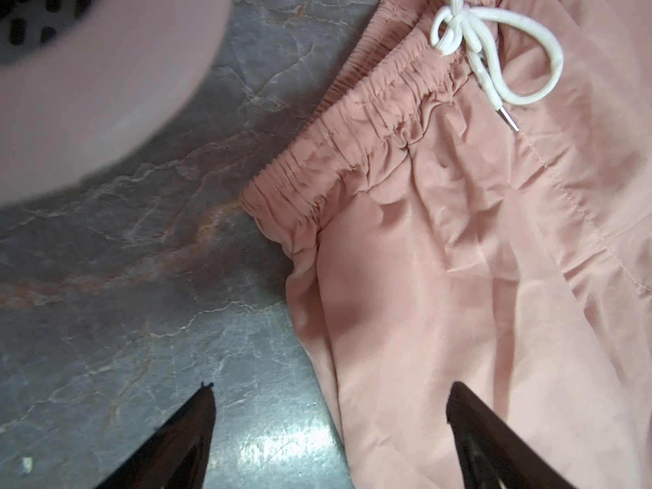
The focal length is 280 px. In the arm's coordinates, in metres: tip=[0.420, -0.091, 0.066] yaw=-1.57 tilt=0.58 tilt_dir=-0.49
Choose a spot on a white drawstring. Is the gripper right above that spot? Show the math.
White drawstring: at (463, 17)
Where the gripper would land: (306, 362)
Offset right in the image ≈ 0.083 m
Offset up in the image ≈ 0.166 m
Image right, in the arm's axes = (cos(yaw), sin(yaw)) = (cos(-1.57), sin(-1.57)) = (0.001, -1.000)
Image up, in the arm's axes = (-sin(yaw), cos(yaw)) = (1.000, 0.001)
Move = offset right · image right + offset up · image up = 0.083 · (0.001, -1.000) + 0.166 · (1.000, 0.001) = (0.166, -0.083) m
Goal = tip + move = (0.420, -0.091) + (0.166, -0.083) = (0.586, -0.174) m
Distance to move = √(0.166² + (-0.083)²) = 0.186 m
Lined up (within 0.02 m)? 0.186 ≥ 0.02, so no
